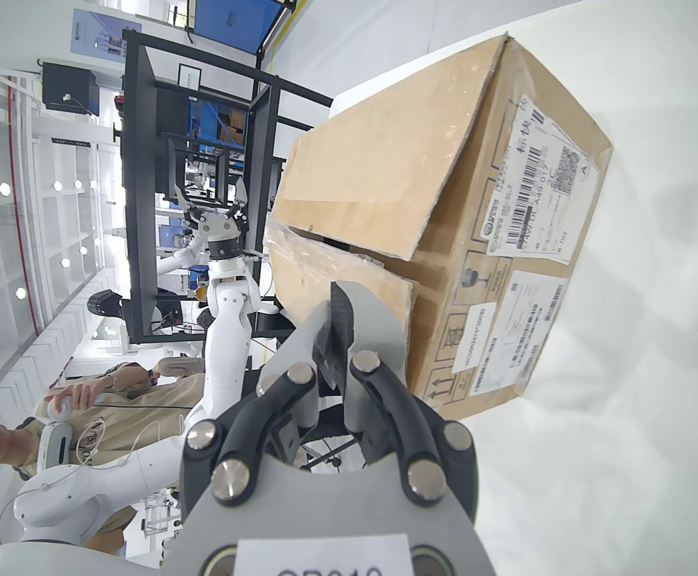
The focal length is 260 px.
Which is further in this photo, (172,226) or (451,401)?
(172,226)

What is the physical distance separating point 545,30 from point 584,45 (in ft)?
0.162

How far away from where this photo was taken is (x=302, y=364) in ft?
0.277

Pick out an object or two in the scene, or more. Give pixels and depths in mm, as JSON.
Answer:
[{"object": "box", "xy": [436, 191], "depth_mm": 129}]

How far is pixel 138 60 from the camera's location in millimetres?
551

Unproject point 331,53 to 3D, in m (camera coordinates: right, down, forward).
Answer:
(-0.122, -1.771, 1.896)

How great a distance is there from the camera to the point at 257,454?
61mm

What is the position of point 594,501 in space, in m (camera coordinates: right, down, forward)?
(0.205, 0.179, 0.196)

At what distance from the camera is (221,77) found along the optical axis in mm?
3214

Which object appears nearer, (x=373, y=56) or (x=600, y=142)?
(x=600, y=142)

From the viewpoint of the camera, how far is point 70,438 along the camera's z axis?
0.748 meters

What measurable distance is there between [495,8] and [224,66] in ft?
3.211

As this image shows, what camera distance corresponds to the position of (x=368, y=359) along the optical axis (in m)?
0.086

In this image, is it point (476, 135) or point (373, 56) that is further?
point (373, 56)

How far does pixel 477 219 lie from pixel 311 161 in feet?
0.684

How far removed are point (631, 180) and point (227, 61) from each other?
835 mm

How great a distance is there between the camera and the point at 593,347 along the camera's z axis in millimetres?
205

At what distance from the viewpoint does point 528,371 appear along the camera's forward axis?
24.2 centimetres
